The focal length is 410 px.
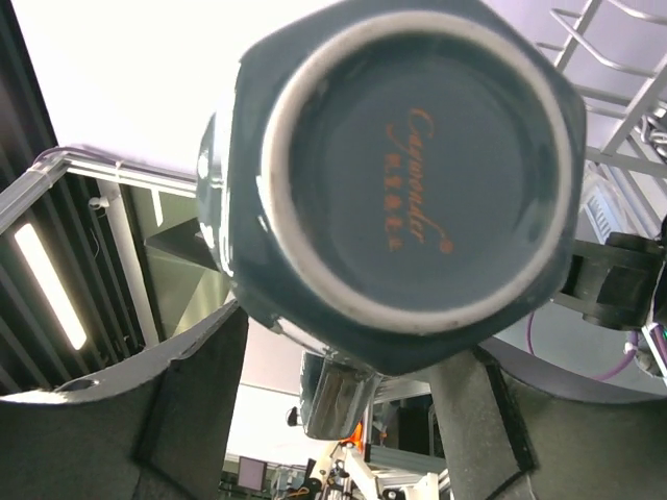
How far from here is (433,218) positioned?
0.206 feet

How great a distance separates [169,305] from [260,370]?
215.4 cm

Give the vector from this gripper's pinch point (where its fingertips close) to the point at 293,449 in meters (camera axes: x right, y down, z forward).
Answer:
(-0.346, 1.515, 3.043)

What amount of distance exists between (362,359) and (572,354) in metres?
0.648

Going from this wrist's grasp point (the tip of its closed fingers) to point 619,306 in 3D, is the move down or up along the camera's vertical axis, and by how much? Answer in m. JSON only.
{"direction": "down", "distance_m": 0.028}

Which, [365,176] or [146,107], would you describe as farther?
[146,107]

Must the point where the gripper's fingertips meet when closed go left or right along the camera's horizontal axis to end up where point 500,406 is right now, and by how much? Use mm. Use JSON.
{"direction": "right", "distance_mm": 32}

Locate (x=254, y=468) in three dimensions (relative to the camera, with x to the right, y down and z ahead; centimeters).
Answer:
(-66.1, 170.6, 323.2)

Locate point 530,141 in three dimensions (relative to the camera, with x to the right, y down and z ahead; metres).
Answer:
(0.031, -0.018, 0.065)

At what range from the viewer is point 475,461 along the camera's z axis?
9.0cm

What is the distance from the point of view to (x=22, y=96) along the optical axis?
7.314ft

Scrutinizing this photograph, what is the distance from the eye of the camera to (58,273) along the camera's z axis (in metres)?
2.867

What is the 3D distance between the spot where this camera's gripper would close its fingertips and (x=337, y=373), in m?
0.032

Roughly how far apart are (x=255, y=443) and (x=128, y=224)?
6.534 feet

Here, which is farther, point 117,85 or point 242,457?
point 242,457

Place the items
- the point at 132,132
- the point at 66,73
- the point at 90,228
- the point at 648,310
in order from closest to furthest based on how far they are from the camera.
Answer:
the point at 648,310, the point at 66,73, the point at 132,132, the point at 90,228

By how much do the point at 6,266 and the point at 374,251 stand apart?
3.187 meters

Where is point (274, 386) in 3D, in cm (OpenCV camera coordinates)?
(-37.9, 79.6, 244.7)

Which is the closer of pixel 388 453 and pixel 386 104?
pixel 386 104

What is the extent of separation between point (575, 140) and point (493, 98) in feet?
0.050

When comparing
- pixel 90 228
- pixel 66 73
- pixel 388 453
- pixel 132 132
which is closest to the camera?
pixel 66 73

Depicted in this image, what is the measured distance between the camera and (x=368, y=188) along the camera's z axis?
0.201 feet

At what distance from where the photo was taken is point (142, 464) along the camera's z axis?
69mm

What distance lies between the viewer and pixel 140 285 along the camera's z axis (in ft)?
12.087

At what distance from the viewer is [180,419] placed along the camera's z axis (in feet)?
0.282

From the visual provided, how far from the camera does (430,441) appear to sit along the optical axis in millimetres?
2710

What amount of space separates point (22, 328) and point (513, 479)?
3.500m
